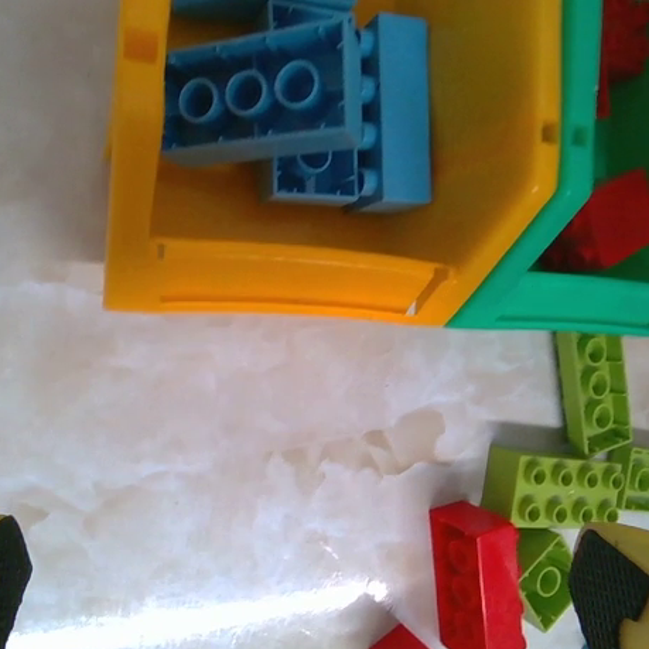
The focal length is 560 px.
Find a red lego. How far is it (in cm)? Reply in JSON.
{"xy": [478, 587], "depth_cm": 21.9}
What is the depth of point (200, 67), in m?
0.172
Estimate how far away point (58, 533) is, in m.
0.187
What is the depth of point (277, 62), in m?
0.166
